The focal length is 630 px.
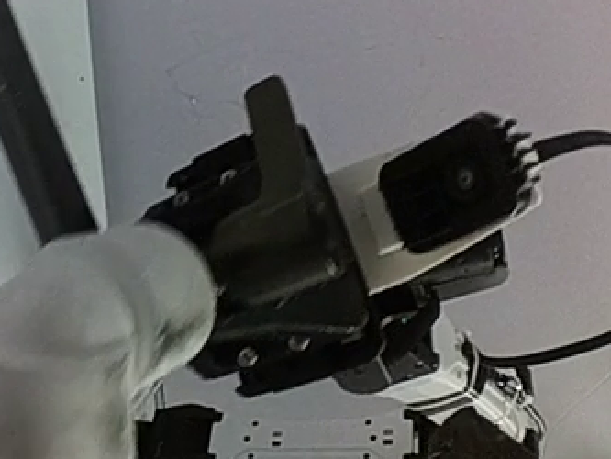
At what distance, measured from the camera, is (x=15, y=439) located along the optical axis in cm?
10.0

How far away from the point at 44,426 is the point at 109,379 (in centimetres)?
1.5

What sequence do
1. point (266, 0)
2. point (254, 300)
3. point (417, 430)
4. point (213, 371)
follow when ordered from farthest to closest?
point (266, 0)
point (417, 430)
point (213, 371)
point (254, 300)

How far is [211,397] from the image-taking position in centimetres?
79.9

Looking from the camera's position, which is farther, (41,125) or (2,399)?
(41,125)

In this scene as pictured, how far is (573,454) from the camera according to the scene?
0.776 metres

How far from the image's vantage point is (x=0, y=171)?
49.3 cm

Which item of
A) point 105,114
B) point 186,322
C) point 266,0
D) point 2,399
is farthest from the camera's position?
point 105,114

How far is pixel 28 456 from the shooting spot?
10.0 cm

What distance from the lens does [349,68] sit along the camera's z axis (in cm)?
68.9

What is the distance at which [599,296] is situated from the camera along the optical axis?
2.367 ft

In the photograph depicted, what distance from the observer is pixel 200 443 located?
584 mm

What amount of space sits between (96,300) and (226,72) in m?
0.626

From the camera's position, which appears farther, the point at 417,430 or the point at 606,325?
the point at 606,325

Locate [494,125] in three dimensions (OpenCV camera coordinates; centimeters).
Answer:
(6.1, -3.1, 19.3)

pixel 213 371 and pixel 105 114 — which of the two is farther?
pixel 105 114

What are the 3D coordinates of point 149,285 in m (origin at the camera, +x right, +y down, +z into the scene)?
(-0.031, 0.012, 0.123)

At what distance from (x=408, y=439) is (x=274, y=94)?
1.482ft

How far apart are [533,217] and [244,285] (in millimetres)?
603

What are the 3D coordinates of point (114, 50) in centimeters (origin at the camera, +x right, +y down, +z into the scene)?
(-22.8, -21.5, 70.5)

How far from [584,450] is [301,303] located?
746 millimetres

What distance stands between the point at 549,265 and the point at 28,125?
0.661 metres

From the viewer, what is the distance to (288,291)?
0.180 metres
